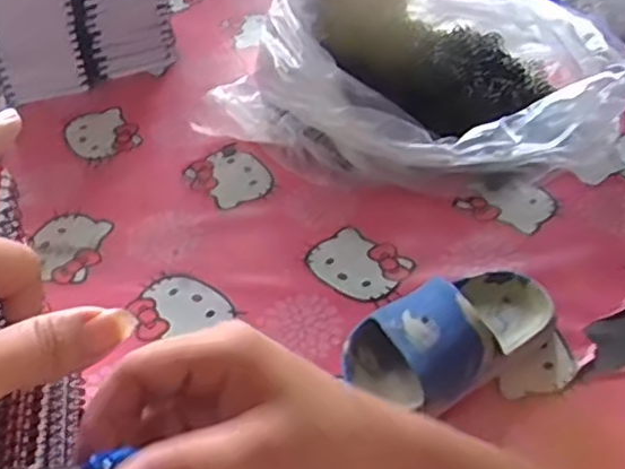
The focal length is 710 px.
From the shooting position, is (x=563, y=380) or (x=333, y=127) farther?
(x=333, y=127)

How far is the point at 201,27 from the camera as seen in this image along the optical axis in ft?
2.860

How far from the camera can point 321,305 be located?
58.5 cm

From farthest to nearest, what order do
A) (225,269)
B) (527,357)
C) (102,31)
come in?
(102,31), (225,269), (527,357)

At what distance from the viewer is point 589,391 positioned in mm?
539

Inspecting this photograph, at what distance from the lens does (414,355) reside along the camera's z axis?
50.5 cm

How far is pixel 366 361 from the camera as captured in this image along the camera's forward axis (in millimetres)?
535

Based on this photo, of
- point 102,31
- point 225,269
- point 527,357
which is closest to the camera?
point 527,357

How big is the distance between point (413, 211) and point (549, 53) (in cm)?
25.8

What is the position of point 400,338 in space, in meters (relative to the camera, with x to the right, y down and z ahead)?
(0.061, 0.073, 0.514)

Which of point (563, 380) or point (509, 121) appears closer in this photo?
point (563, 380)

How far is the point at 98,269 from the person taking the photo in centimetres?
60.4

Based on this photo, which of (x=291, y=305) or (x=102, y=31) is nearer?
(x=291, y=305)

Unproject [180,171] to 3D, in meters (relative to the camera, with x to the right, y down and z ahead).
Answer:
(-0.132, -0.063, 0.693)

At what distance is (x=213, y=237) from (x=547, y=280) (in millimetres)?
281

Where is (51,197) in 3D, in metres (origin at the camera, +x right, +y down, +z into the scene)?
(-0.250, -0.035, 0.655)

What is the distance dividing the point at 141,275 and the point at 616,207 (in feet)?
1.416

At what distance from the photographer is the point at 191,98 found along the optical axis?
0.776 meters

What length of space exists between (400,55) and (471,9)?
132mm

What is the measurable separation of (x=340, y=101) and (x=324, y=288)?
0.182 m

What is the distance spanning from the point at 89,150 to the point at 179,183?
0.354 ft

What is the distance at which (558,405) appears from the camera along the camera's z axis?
1.743 feet

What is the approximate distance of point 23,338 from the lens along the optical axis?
0.696ft
